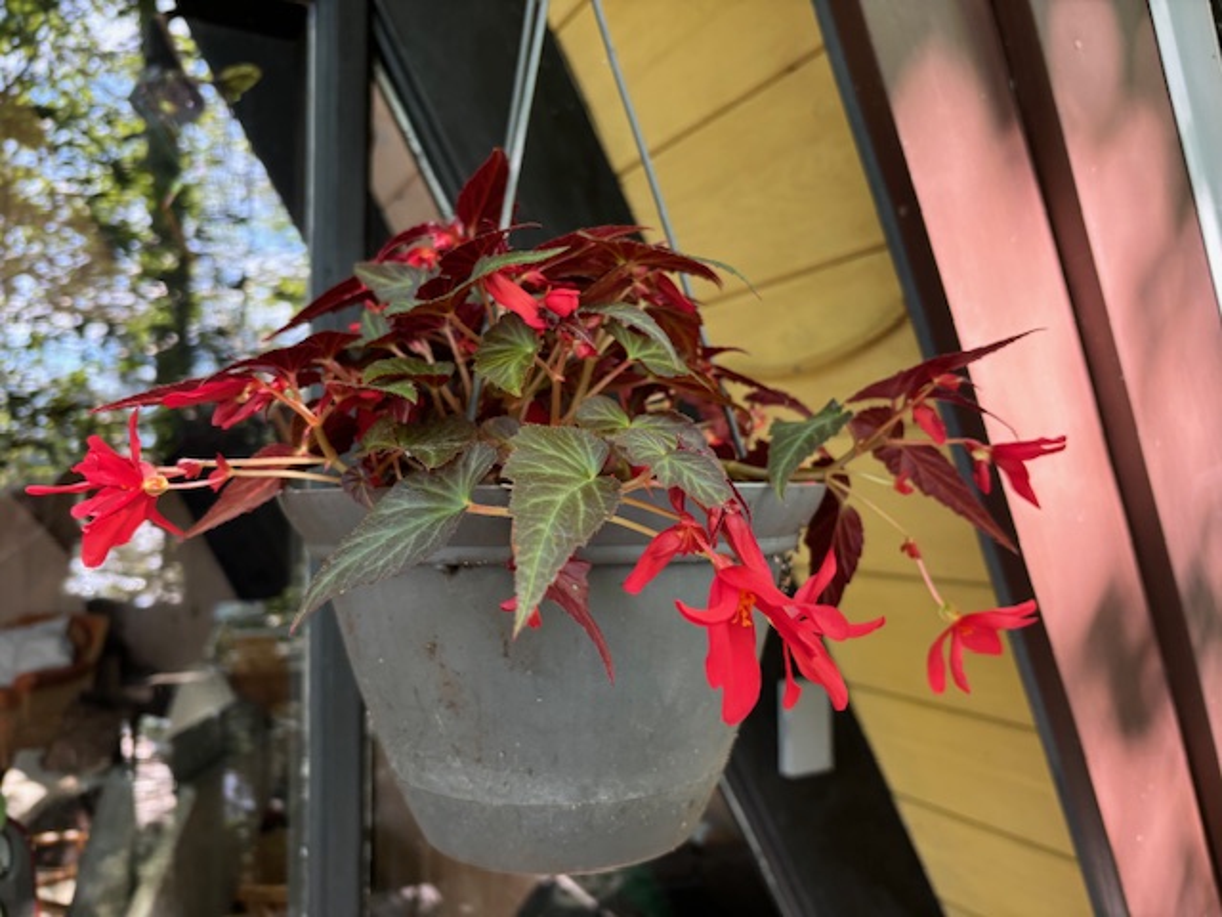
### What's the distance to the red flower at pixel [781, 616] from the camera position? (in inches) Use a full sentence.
Seen from the camera, the red flower at pixel [781, 616] lies at a depth of 19.1 in.

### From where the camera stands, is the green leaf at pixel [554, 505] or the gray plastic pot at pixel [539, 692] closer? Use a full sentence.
Of the green leaf at pixel [554, 505] and the gray plastic pot at pixel [539, 692], the shallower in depth is the green leaf.

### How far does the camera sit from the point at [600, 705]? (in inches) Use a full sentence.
In camera coordinates, the point at [600, 705] has a depth of 24.3 in.

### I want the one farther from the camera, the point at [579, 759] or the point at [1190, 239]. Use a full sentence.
As for the point at [579, 759] and the point at [1190, 239], the farther away is the point at [1190, 239].

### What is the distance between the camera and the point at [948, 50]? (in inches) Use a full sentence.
The depth at the point at [948, 50] is 33.0 in.

